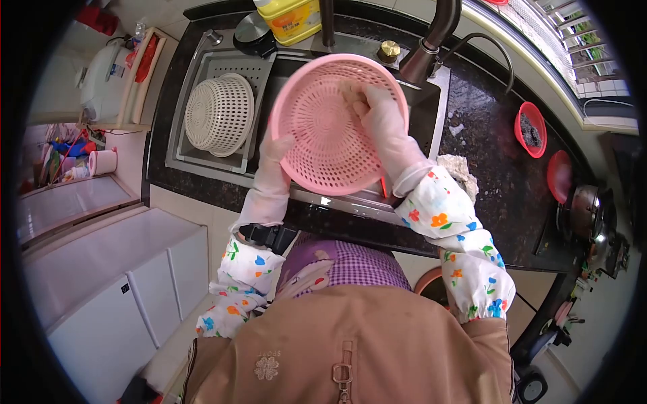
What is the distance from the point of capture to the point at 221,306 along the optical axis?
0.241m

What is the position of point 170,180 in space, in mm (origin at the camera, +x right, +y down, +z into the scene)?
(-486, -60, 480)

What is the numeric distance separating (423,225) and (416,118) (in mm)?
450

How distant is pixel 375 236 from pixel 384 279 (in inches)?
6.64

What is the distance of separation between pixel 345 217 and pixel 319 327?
0.315 m

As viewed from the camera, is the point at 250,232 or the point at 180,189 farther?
the point at 180,189

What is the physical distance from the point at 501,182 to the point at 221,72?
2.926ft

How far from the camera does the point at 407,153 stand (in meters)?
0.294

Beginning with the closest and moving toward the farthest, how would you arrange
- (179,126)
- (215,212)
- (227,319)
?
(227,319)
(179,126)
(215,212)

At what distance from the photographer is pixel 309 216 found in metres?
0.489

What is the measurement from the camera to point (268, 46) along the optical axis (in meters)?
0.395

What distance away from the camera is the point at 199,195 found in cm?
48.8

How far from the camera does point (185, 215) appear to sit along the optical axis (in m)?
1.357

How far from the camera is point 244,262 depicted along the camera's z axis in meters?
0.306

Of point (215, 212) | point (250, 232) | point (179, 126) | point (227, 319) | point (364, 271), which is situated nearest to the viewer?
point (227, 319)

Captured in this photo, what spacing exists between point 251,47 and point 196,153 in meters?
0.333

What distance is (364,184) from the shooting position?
386 millimetres

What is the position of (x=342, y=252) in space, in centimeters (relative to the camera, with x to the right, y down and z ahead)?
(2.1, 10.6, 41.6)

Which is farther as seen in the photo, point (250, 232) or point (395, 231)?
point (395, 231)

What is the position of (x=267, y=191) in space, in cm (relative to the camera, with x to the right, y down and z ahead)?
(-10.2, -1.6, 31.5)

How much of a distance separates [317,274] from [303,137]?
262 millimetres

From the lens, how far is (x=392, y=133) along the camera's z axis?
0.291 metres

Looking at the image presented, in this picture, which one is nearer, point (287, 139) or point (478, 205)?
point (287, 139)
